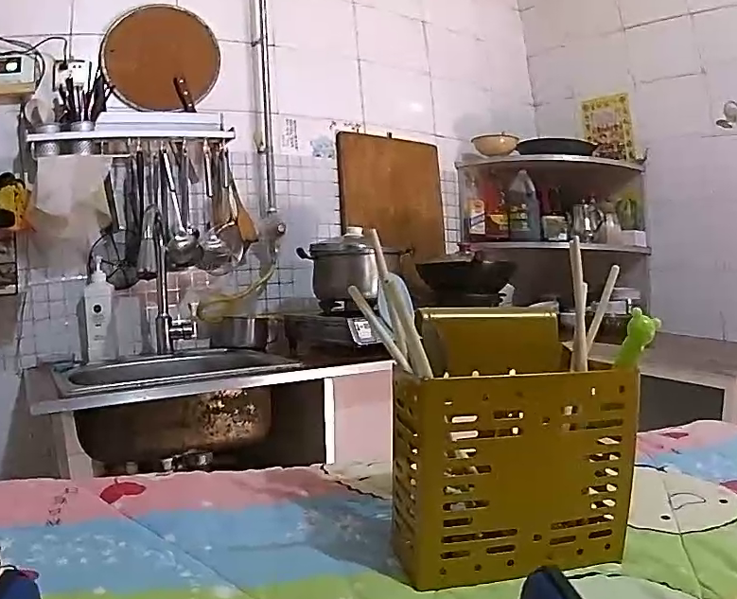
What's the depth to pixel column 202, row 31? Tell me briefly.
Answer:
Approximately 1.66 metres.
Tell me: pixel column 55, row 281 or pixel column 594, row 485, which is nearer the camera? Tell me briefly.
Answer:
Pixel column 594, row 485.
depth of pixel column 465, row 178 relative to pixel column 130, row 186, how much more
Tell me briefly.
Answer:
My estimate is 0.76 metres.
Could you estimate how far pixel column 489, row 576 is from the camera? Tell me briefly.
Answer:
Estimated at 0.33 metres.
Estimate how far pixel column 130, row 186 lies from pixel column 465, row 178 in the physical scene. Tell me briefly.
Answer:
Close to 1.29 metres.
Find the depth of pixel column 594, row 264. Tell me briefly.
Answer:
2.30 metres or so.
